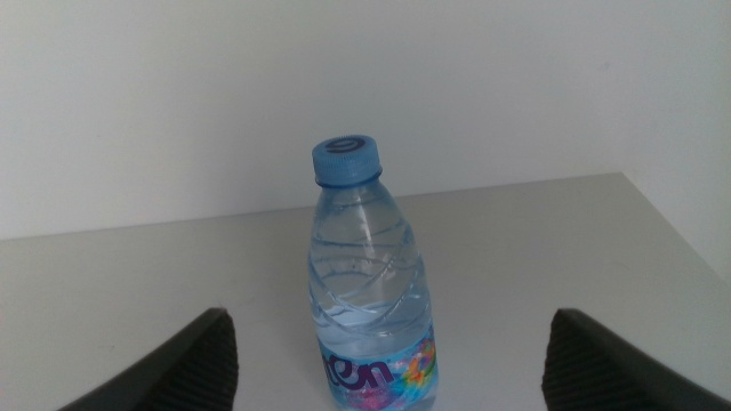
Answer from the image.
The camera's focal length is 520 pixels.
the blue cap at pixel column 346, row 160 grasp width ... 1.2 inches.
the blue cap at pixel column 346, row 160 camera depth ... 9.4 inches.
